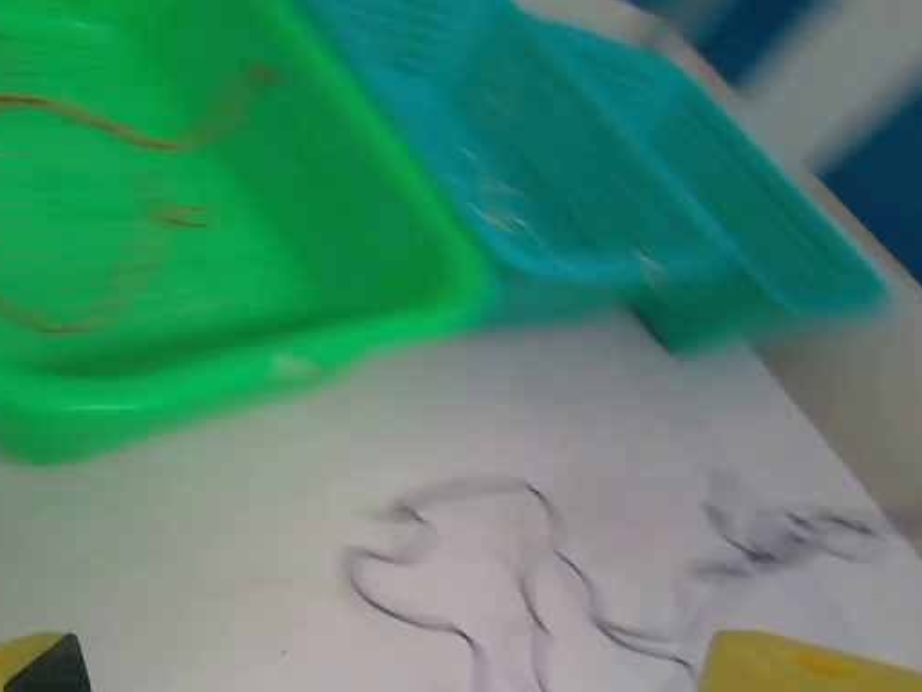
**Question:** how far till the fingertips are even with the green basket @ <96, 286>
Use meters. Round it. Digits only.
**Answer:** 0.27

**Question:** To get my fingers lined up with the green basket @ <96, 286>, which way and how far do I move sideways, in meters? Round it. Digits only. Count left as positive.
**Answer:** +0.14

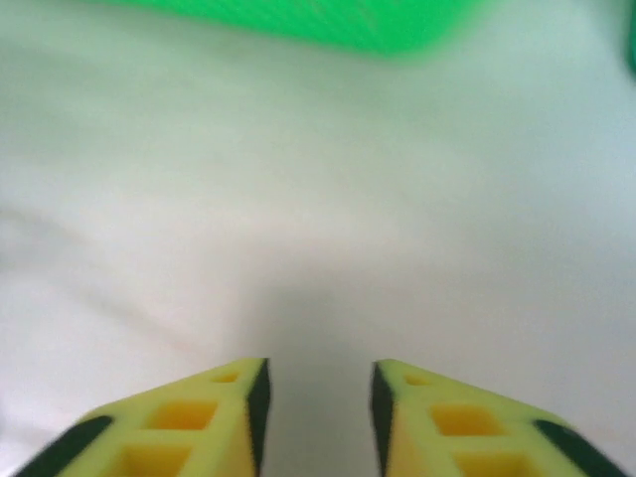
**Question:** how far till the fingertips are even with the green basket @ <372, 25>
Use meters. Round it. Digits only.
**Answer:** 0.06

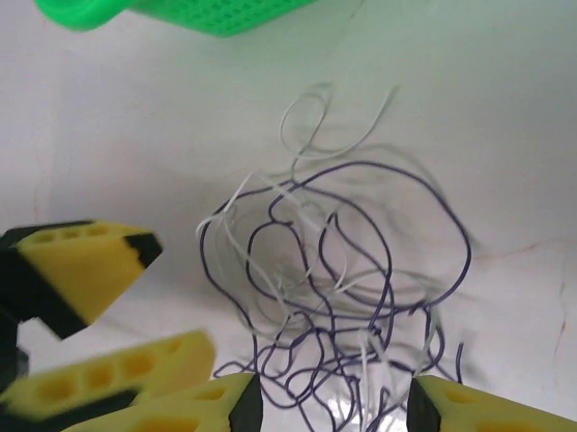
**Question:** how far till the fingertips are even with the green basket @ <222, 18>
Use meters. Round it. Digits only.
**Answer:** 0.19

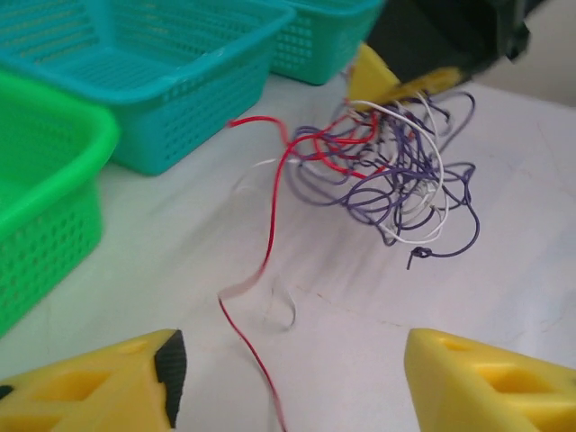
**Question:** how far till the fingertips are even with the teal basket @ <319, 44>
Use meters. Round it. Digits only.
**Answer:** 0.41

